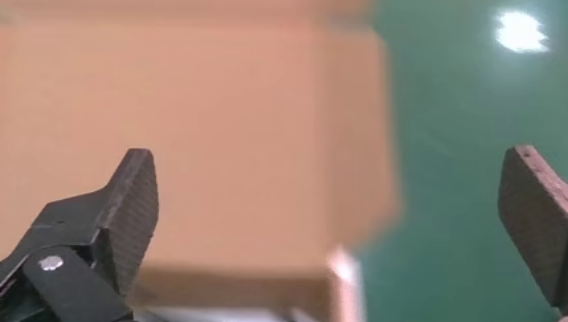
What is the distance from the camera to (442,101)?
0.50 meters

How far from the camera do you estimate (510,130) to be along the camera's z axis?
0.49 m

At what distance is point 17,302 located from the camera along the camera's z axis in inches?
4.00

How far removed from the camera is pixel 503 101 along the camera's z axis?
1.651 ft

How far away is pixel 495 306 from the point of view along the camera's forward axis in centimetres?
40.8

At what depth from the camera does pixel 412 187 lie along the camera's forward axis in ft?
1.49

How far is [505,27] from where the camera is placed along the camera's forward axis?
0.55m

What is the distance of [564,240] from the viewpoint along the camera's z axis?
0.12 metres

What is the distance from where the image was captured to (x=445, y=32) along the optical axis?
0.54m
